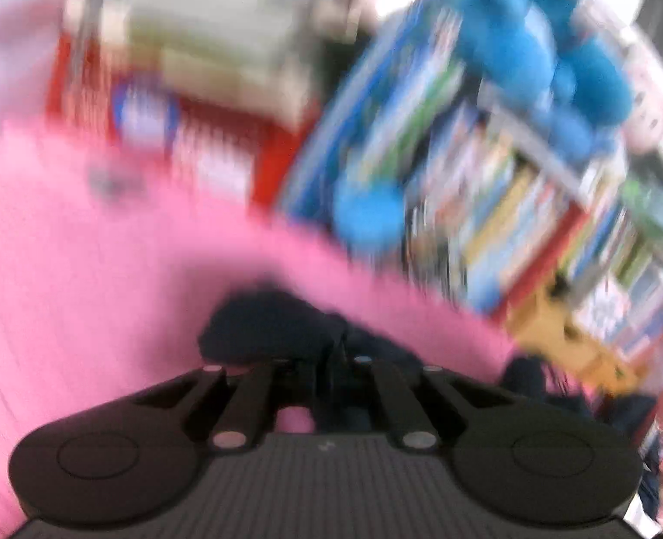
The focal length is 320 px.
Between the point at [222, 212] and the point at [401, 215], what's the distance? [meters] 0.188
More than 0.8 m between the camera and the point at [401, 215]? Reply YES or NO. NO.
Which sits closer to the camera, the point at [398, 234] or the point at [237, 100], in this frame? point at [237, 100]
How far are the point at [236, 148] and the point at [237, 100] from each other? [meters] 0.094
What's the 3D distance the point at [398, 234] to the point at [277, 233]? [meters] 0.129
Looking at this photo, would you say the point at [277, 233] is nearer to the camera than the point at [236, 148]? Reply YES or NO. NO.
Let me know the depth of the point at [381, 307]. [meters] 0.338
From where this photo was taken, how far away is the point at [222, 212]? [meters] 0.323
